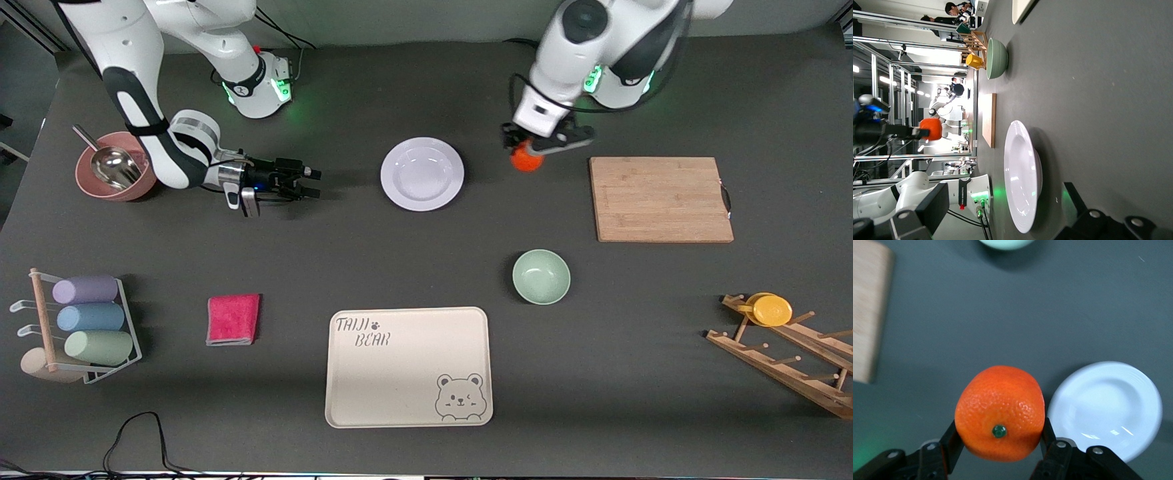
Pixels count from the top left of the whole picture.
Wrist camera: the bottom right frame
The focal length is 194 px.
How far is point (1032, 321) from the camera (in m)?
0.355
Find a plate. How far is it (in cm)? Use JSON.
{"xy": [1105, 407], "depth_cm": 39.1}
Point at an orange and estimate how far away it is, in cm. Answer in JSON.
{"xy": [999, 412], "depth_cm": 11.6}
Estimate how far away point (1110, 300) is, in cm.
35.6
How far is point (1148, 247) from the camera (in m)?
0.342
